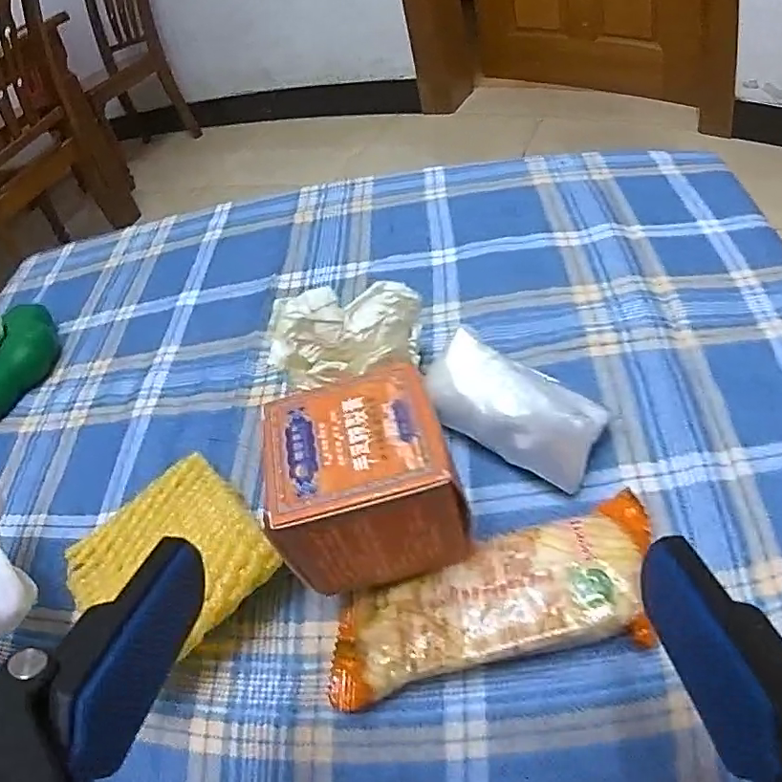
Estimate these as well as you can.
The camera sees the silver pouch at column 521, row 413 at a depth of 199 mm.
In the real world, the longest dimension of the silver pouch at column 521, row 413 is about 67 mm.
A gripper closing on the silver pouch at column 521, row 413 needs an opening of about 32 mm.
